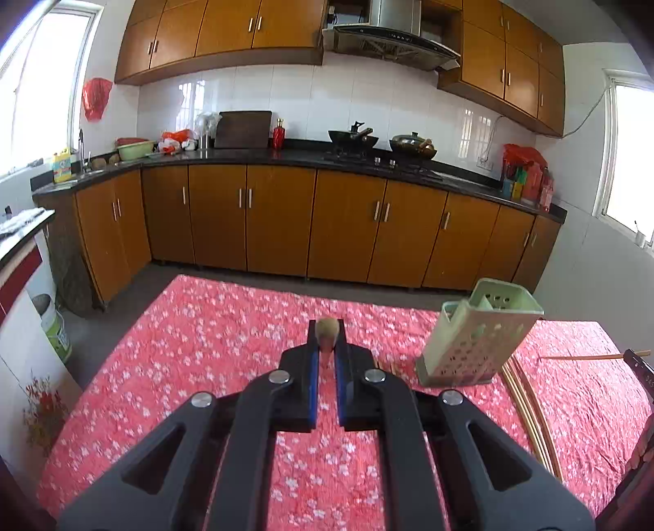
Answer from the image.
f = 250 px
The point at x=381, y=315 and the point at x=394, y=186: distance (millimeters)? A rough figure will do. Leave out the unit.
1011
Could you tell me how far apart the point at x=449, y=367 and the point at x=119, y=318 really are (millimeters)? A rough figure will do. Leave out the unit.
1444
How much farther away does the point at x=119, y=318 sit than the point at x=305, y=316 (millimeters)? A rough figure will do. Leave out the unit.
591
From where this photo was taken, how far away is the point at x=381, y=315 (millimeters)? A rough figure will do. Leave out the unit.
403
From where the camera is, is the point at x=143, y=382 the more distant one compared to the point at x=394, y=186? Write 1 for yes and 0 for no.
0
